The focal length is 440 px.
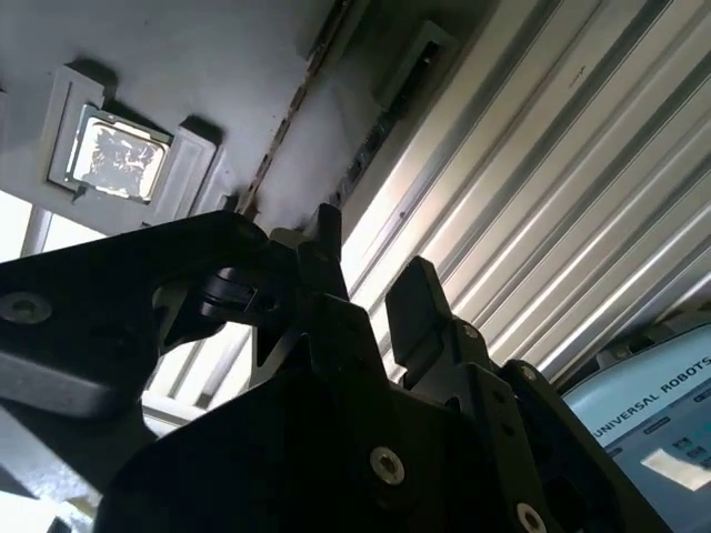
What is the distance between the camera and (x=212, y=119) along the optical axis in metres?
0.190

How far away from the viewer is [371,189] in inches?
8.42

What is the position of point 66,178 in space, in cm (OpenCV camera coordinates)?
(-12.6, -3.8, 19.1)

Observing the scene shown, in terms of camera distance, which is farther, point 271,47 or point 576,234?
point 576,234

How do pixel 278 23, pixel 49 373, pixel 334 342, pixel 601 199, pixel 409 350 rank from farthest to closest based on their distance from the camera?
pixel 601 199 > pixel 278 23 > pixel 409 350 > pixel 334 342 > pixel 49 373

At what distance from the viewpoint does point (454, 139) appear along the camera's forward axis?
0.685 feet

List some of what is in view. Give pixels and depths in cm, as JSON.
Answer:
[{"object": "ram", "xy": [291, 111], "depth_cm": 18.9}, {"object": "small square chip", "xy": [112, 156], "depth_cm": 18.8}]

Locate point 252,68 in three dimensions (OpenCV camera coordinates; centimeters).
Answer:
(-4.2, -8.2, 18.0)

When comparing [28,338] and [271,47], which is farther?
[271,47]

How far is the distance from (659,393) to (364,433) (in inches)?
10.45

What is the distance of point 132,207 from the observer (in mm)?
207

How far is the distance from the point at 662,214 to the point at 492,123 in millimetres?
112

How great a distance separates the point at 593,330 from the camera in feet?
0.895

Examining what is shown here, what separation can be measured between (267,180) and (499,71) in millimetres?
115

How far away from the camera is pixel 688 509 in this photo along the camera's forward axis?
324mm

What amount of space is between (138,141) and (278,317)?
128mm

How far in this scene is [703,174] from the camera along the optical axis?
22.4 centimetres

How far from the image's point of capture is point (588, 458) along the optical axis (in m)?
0.089
